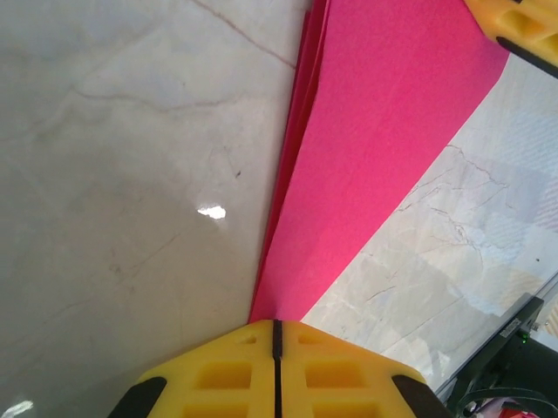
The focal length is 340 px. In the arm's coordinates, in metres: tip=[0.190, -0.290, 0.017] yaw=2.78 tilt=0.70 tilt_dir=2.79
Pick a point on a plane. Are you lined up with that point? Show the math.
Plane: at (375, 131)
Spot straight below the gripper: (270, 333)
Error right in the picture ≈ 0.032 m
Error up in the picture ≈ 0.052 m
Picture right, in the arm's axes = (cos(yaw), sin(yaw)) = (cos(2.78), sin(2.78)) = (-0.935, 0.354)
Picture up, in the arm's axes = (-sin(yaw), cos(yaw)) = (-0.354, -0.935)
Move = error right * picture right + error up * picture up = 0.032 * (-0.935, 0.354) + 0.052 * (-0.354, -0.935) = (-0.048, -0.037) m
New position = tip + move = (0.190, -0.290) + (-0.048, -0.037) = (0.142, -0.327) m
Length of the move = sqrt((-0.048)^2 + (-0.037)^2) = 0.061 m
Lined up (within 0.02 m)? 0.061 >= 0.02, so no
